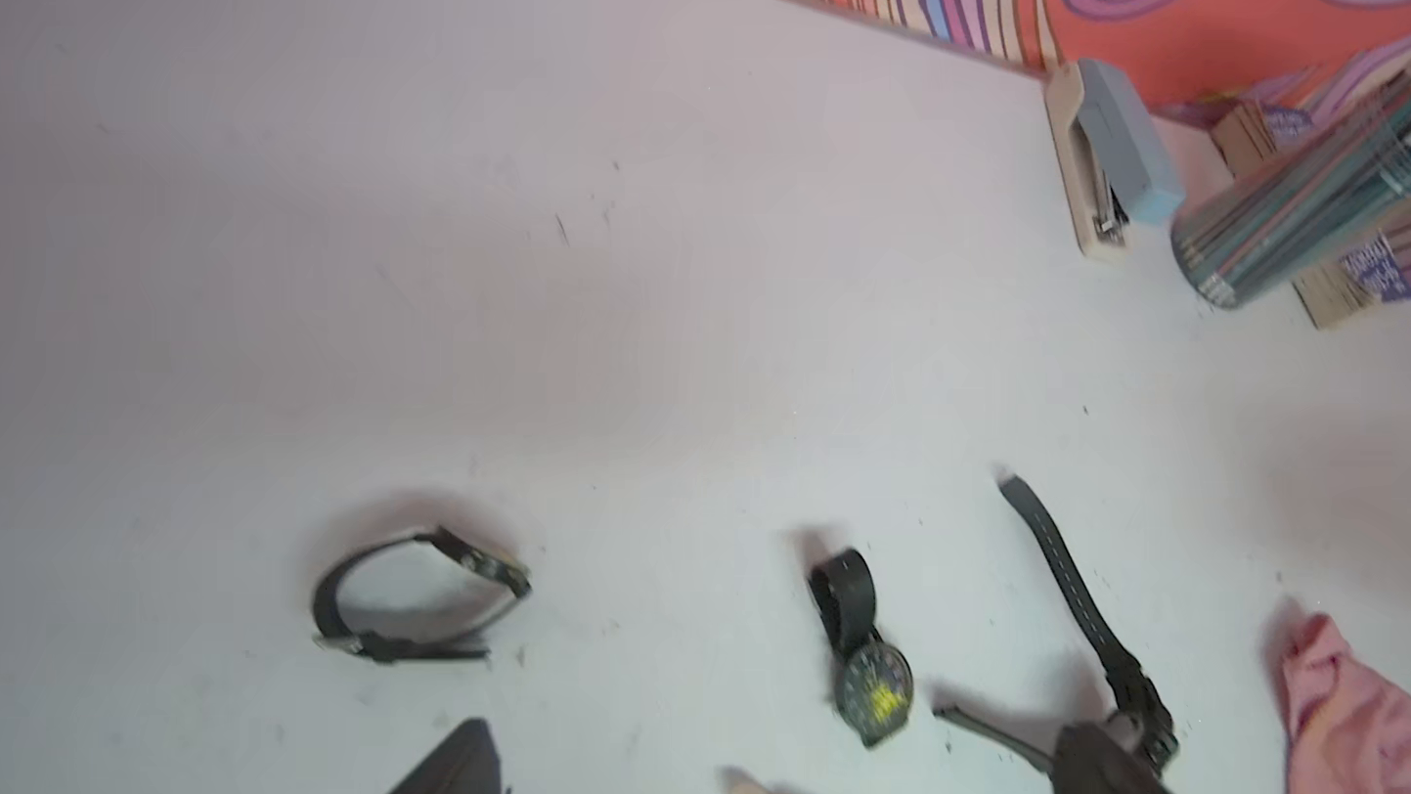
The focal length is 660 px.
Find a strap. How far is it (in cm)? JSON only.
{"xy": [1133, 691], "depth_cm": 33.7}
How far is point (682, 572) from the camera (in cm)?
30.9
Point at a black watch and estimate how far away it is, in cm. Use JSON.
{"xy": [873, 671], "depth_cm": 31.1}
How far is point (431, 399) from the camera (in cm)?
29.6
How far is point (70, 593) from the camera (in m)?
0.233
